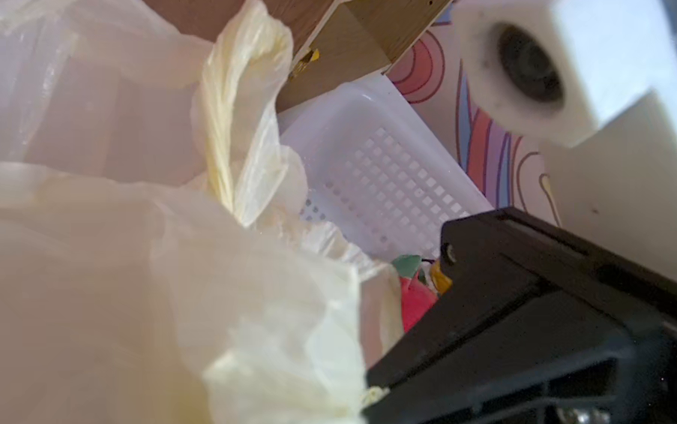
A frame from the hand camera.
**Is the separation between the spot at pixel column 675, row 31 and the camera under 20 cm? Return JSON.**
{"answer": true}

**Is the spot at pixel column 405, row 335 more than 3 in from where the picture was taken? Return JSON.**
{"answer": true}

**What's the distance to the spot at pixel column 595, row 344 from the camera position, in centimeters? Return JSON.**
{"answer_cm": 12.1}

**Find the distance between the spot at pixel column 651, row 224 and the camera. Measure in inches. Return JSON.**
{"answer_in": 5.3}

